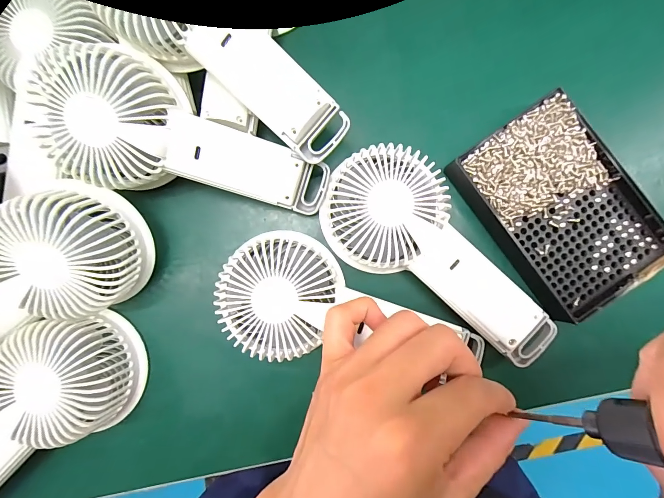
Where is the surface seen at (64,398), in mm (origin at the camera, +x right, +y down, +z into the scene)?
(-167, 94, 204)

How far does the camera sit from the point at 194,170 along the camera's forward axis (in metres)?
0.212

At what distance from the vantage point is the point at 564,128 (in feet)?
0.723

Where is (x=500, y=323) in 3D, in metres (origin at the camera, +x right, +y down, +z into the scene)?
(0.110, 0.048, 0.212)

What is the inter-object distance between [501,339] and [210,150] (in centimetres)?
22.5

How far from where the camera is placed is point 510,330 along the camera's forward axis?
0.211m

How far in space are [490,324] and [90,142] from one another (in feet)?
0.886

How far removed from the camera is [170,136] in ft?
0.655

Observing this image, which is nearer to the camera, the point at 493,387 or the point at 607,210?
the point at 493,387

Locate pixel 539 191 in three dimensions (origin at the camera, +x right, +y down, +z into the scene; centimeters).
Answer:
(14.3, -3.9, 22.4)

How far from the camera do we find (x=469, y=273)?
212 millimetres

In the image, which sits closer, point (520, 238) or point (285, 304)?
point (285, 304)

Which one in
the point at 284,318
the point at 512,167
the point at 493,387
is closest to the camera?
the point at 493,387

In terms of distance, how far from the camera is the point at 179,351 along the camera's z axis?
23.8 cm

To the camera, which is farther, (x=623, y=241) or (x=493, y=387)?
(x=623, y=241)

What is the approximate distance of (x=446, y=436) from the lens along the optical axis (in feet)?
0.422

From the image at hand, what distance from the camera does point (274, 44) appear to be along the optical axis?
0.199m

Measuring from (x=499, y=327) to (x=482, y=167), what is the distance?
0.107m

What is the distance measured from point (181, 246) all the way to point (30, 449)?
6.18 inches

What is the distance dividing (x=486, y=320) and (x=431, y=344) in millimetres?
75

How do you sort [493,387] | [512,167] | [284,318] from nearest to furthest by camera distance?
[493,387] < [284,318] < [512,167]

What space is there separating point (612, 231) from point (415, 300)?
144 mm

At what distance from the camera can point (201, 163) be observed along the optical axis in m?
0.209
